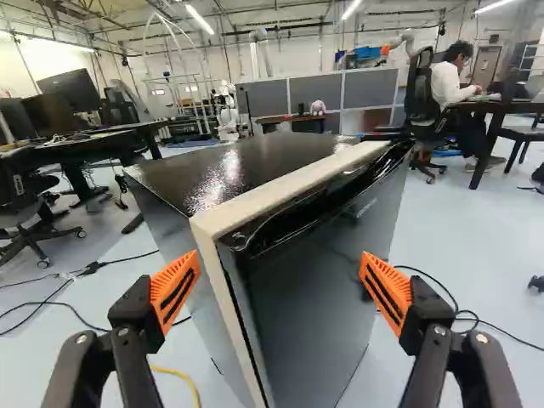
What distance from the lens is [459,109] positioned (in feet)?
6.028

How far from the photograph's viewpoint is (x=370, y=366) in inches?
29.48

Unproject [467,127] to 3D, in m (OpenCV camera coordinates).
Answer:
(1.872, -0.865, 1.990)

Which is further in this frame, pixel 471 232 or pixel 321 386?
pixel 471 232

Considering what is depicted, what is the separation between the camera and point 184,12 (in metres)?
4.892

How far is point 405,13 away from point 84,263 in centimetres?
913.7

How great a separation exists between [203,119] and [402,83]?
4656 mm

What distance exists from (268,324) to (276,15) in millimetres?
7874

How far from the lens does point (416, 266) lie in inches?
46.14

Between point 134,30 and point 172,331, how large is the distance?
23.829ft

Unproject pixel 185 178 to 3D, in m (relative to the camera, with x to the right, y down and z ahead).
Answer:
(-0.148, -0.054, 0.313)

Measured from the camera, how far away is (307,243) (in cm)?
21.9

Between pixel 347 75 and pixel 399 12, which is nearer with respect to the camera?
pixel 347 75

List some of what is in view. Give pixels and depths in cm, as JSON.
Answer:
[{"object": "fridge door", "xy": [314, 324], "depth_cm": 30.9}]

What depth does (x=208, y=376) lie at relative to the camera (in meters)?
0.760

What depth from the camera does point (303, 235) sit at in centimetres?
21.0

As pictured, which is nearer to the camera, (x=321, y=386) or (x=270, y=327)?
(x=270, y=327)

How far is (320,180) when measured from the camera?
0.862 ft
